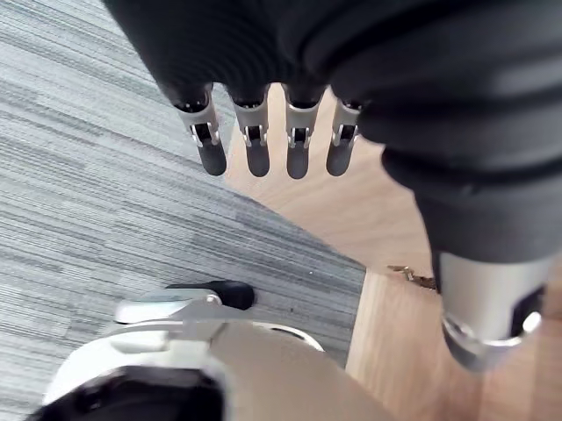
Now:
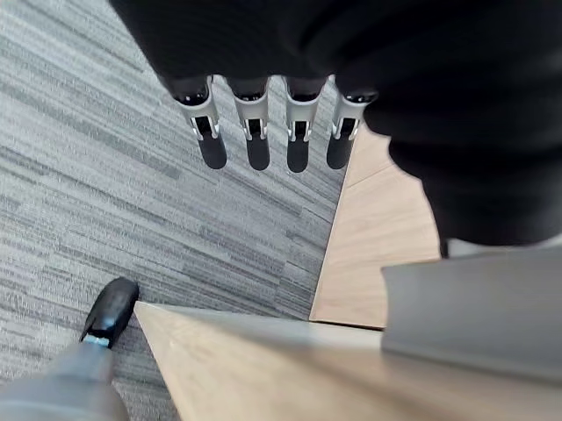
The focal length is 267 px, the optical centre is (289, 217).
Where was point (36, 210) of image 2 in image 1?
[99, 170]
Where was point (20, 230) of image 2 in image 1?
[89, 189]
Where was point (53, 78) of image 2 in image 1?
[89, 37]
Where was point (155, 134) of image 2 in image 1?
hidden
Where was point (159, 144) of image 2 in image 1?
hidden
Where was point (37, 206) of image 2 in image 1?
[99, 166]
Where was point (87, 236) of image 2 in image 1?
[146, 191]
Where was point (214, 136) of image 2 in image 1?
on the gripper
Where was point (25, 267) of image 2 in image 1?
[100, 223]
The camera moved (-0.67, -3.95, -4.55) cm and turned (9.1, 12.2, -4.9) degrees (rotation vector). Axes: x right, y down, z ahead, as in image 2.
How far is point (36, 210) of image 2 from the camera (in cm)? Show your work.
Same point in image 1: (99, 170)
Lens distortion: small
Without the rotation = (99, 170) rotated by (-9.1, -12.2, 4.9) degrees = (7, 186)
Disparity in x = 7 - 36 = -29 px
Pixels from centre = 7 - 289 = -282 px
Depth = (focal length · move right - pixels from centre · move ahead) / disparity = (267 · (-0.67) - (-282) · (-4.55)) / (-29) = (-178.89 - 1283.1) / (-29) = -1461.99 / (-29) = 50.4 cm
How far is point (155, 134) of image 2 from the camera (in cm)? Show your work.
Same point in image 1: hidden, so can't triangulate
Depth by eye ≈ 66.9 cm
